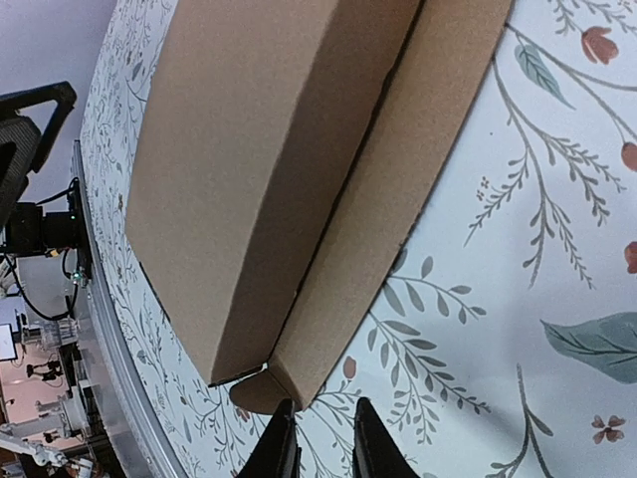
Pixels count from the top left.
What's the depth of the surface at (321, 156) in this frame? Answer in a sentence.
From the lens, the surface at (321, 156) is about 99 mm away.
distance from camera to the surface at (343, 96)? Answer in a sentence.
The camera's distance to the surface at (343, 96) comes out to 90 mm.
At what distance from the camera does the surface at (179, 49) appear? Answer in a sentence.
The camera's distance to the surface at (179, 49) comes out to 132 mm.
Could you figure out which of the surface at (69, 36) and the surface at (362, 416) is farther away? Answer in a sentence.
In terms of distance to the camera, between the surface at (69, 36) and the surface at (362, 416) the larger belongs to the surface at (69, 36).
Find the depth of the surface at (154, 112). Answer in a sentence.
Looking through the camera, the surface at (154, 112) is about 152 mm away.
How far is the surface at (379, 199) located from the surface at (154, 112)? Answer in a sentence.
The surface at (379, 199) and the surface at (154, 112) sit about 124 mm from each other.
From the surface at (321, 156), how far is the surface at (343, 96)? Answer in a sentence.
The segment joining the surface at (321, 156) and the surface at (343, 96) has a length of 19 mm.
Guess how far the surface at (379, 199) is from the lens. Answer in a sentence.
The camera's distance to the surface at (379, 199) comes out to 106 mm.
